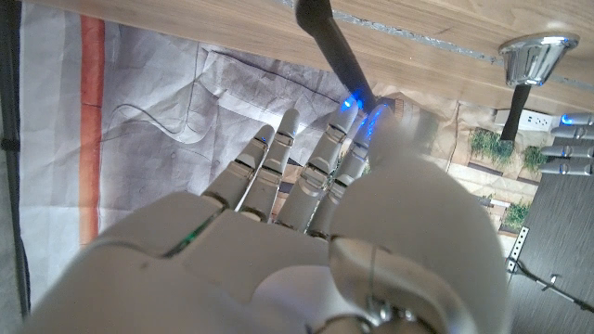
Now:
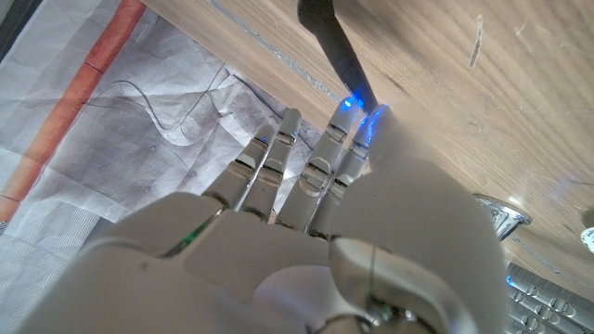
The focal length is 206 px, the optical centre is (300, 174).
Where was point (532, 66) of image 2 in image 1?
out of view
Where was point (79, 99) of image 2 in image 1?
[94, 140]
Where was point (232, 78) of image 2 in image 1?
[212, 54]
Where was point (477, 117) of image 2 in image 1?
out of view
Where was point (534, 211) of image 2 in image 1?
[580, 24]
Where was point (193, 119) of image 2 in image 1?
[195, 112]
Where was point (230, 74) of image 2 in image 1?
[208, 51]
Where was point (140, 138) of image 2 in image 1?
[159, 151]
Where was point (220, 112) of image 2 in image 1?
[215, 94]
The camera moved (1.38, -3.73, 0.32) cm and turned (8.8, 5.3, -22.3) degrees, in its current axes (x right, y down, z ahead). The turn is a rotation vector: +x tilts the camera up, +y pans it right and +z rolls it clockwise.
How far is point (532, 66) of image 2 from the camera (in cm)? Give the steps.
Same point in image 1: out of view, so can't triangulate
Estimated depth ≈ 11.5 cm
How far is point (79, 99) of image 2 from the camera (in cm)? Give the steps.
Same point in image 1: (94, 140)
Lens distortion: small, but non-square pixels can throw off triangulation
Estimated depth ≈ 45.4 cm
